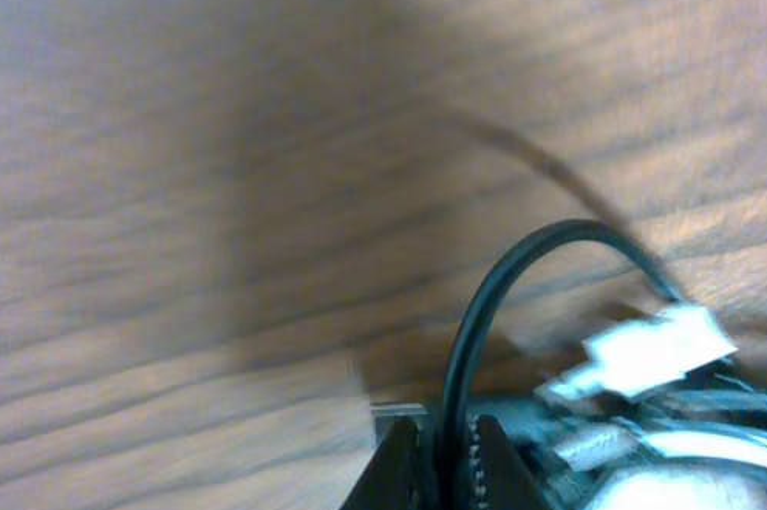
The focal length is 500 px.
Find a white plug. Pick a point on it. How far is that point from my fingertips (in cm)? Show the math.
Where the fingertips would meet: pixel (442, 445), depth ≈ 9.5 cm
White plug: pixel (653, 348), depth ≈ 12.9 cm
Forward = object depth − fingertip depth = 12.9 − 9.5 = 3.4 cm
Right of the fingertips ≈ 5.4 cm
Down from the fingertips ≈ -1.3 cm
Total distance = √(forward² + right² + down²) = √(3.4² + 5.4² + (-1.3)²) = 6.5 cm
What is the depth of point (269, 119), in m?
0.13
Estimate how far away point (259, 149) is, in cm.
12.8
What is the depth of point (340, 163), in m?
0.13
